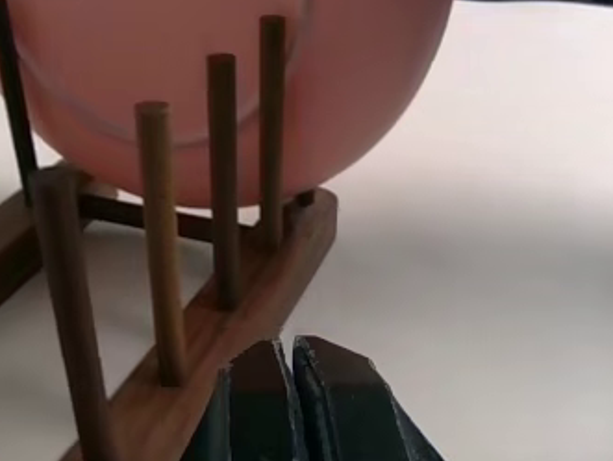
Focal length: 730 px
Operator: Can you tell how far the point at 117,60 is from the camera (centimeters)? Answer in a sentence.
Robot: Measured from the camera, the point at 117,60 is 25.1 cm away.
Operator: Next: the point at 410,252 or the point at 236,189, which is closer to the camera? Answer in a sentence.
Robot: Between the point at 410,252 and the point at 236,189, the lens is nearest to the point at 236,189.
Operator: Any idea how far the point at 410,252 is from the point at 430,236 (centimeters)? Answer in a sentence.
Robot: In the real scene, the point at 410,252 and the point at 430,236 are separated by 1.7 cm, point to point.
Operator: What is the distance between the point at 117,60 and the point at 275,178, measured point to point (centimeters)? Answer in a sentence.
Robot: The point at 117,60 and the point at 275,178 are 6.9 cm apart.
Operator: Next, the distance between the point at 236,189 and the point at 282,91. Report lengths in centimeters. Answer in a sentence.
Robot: The vector from the point at 236,189 to the point at 282,91 has a length of 4.1 cm.
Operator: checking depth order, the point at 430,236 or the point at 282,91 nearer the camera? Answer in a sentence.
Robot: In this photo, of the point at 430,236 and the point at 282,91, the one closer to the camera is the point at 282,91.
